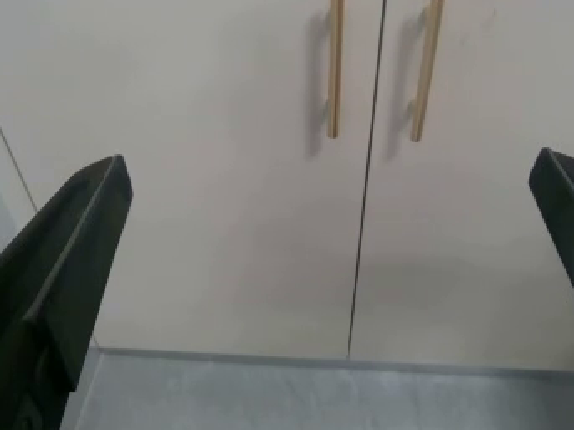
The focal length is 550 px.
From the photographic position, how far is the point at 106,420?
0.89 metres

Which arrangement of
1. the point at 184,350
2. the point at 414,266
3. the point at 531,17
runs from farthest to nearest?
the point at 184,350 → the point at 414,266 → the point at 531,17

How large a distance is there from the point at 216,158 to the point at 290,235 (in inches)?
5.34

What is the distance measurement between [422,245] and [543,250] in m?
0.14

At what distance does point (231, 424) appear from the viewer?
2.897 ft

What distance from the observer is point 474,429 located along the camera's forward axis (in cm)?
85.8

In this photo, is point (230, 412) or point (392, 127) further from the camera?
point (230, 412)

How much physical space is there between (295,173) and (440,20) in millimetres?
218

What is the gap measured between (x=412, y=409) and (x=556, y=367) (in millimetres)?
232

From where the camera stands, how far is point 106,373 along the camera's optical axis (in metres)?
0.95

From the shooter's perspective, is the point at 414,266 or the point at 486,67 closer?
the point at 486,67

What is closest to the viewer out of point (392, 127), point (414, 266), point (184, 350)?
point (392, 127)

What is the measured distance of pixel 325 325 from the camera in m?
0.77

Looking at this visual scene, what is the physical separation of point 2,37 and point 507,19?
437 mm

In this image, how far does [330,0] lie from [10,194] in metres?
0.43

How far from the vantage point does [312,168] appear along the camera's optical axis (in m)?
0.56

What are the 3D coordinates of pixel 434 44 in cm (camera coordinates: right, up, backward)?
(11.6, 13.5, -42.4)

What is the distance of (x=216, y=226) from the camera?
2.086 ft

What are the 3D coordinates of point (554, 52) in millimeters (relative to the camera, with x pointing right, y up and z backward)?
(225, 137, -447)

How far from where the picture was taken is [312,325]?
30.21 inches

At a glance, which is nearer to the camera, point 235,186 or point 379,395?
point 235,186

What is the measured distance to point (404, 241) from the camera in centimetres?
63.2

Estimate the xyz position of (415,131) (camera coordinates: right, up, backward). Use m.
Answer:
(0.116, 0.076, -0.488)
